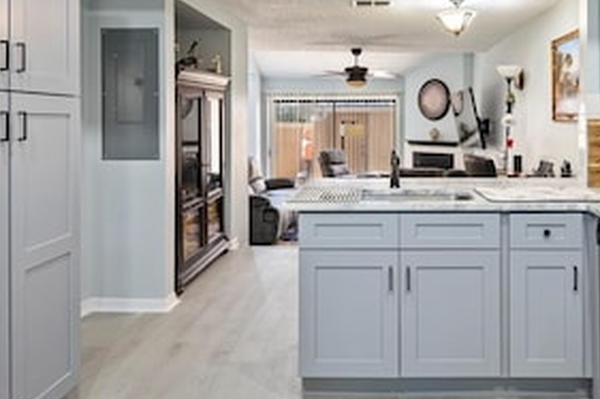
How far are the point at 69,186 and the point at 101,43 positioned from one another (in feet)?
6.55

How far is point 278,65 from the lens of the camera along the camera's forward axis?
36.0 ft

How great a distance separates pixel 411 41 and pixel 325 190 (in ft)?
16.2

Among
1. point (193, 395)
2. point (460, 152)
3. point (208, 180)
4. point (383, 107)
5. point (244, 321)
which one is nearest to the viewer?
point (193, 395)

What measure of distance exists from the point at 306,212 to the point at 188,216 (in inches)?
93.7

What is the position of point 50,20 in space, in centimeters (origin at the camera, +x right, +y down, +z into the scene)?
(-98, -72, 267)

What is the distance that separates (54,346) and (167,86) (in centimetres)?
220

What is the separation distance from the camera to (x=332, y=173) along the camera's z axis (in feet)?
34.2

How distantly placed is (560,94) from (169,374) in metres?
3.65

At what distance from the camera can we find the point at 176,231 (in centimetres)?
496

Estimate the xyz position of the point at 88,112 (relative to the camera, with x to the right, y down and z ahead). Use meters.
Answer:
(-1.41, -0.61, 4.61)

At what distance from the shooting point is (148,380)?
3.43 metres

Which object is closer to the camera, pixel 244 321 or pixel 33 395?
pixel 33 395

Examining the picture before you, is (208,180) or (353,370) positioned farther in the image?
(208,180)

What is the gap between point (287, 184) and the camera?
29.9ft

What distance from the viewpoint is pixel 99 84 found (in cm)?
459

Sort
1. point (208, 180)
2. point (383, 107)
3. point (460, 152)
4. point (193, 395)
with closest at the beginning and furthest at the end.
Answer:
point (193, 395)
point (208, 180)
point (460, 152)
point (383, 107)

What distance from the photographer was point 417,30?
6.98 m

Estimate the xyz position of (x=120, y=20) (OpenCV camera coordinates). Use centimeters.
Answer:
(-120, -122, 451)

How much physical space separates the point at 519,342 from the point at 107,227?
2886 millimetres

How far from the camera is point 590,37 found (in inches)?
131

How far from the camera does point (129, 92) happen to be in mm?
4571

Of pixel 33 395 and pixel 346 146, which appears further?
pixel 346 146
